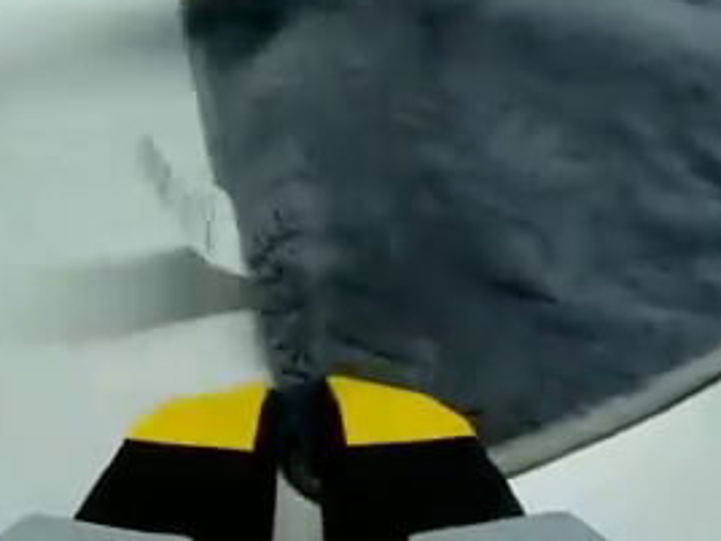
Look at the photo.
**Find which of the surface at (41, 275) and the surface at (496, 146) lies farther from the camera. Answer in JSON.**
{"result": "surface at (496, 146)"}

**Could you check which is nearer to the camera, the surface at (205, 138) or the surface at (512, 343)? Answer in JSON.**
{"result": "surface at (512, 343)"}

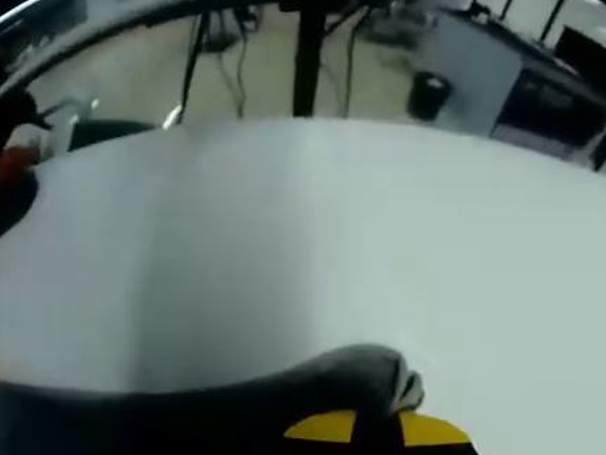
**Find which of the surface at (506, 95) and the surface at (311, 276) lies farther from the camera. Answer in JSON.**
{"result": "surface at (506, 95)"}

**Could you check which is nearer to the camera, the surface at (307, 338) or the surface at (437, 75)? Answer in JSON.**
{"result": "surface at (307, 338)"}

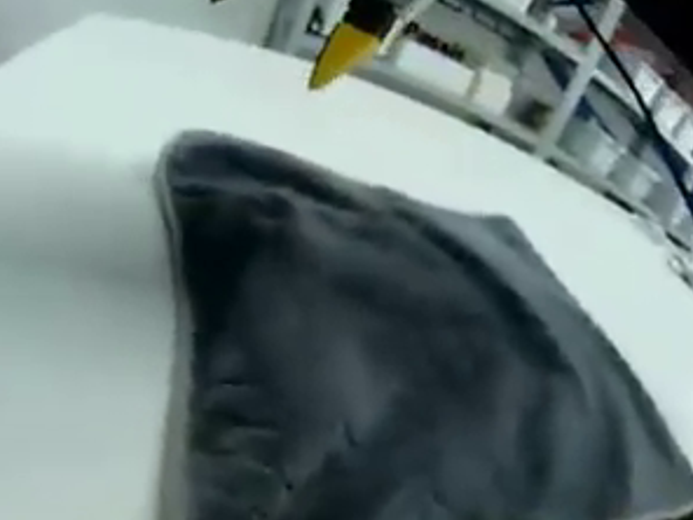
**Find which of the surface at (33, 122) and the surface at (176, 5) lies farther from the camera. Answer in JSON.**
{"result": "surface at (176, 5)"}

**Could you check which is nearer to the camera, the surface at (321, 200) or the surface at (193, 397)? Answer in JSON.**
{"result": "surface at (193, 397)"}

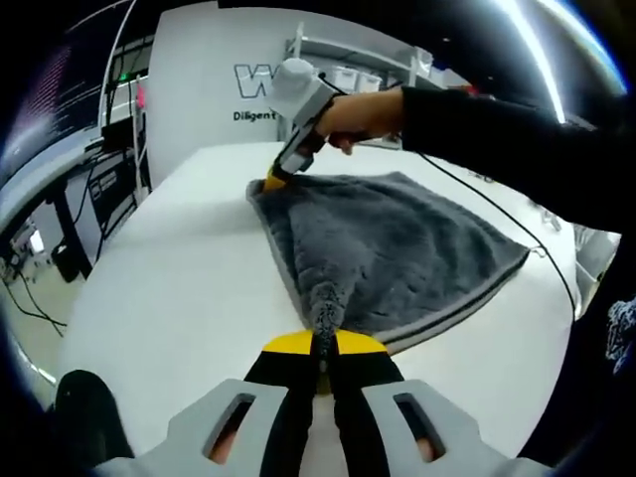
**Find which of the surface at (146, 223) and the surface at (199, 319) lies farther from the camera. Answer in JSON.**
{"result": "surface at (146, 223)"}

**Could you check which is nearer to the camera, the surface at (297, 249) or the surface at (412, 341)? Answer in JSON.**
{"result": "surface at (412, 341)"}

